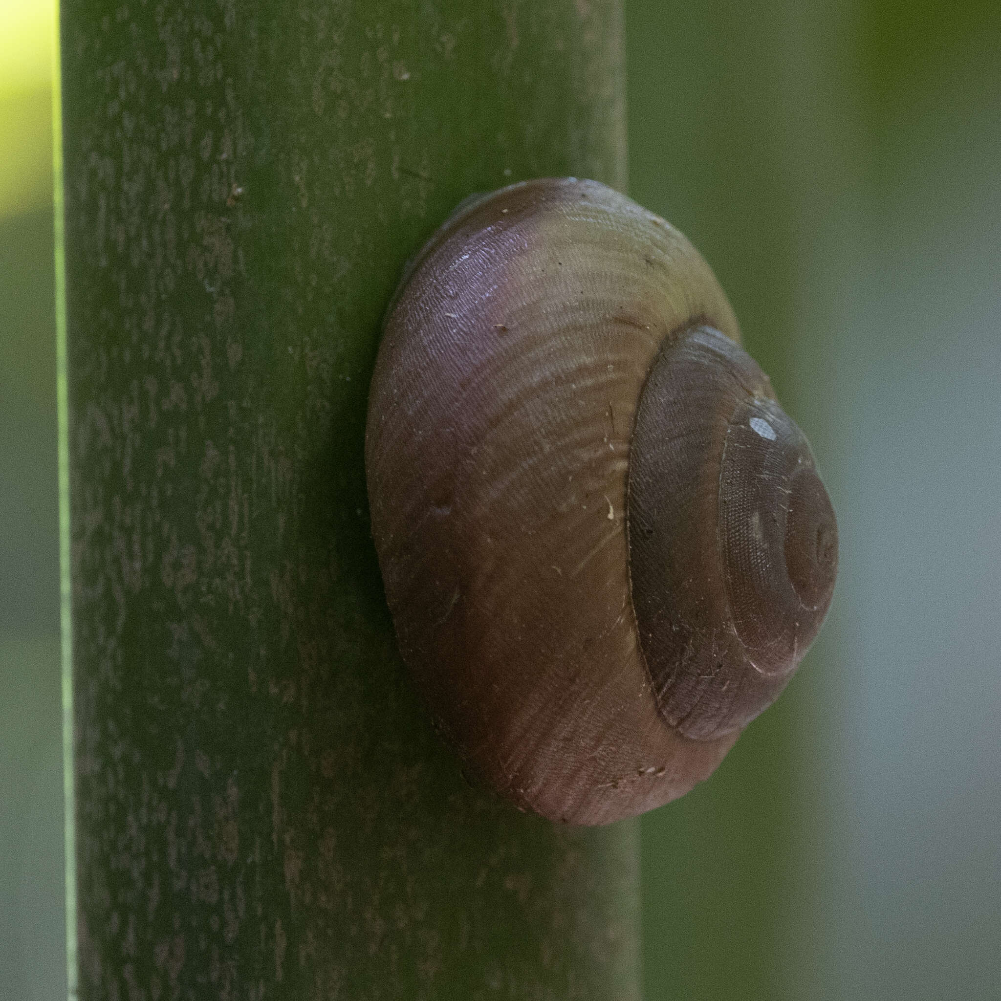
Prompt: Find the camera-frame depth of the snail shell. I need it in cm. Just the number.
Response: 6.6

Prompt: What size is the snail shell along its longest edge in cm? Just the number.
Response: 2.5

